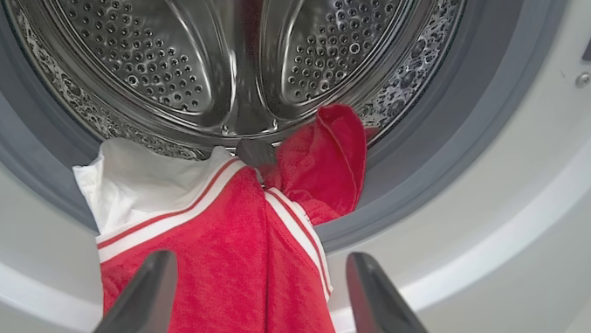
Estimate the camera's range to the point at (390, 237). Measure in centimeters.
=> It's roughly 31.8 centimeters from the lens.
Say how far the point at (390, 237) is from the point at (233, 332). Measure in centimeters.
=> The distance is about 13.4 centimeters.
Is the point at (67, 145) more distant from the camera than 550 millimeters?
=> No
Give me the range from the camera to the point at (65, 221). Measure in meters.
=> It's about 0.264 meters away.
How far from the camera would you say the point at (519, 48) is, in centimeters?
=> About 25.1 centimeters.
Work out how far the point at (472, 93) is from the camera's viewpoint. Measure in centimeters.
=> Looks like 26.8 centimeters.
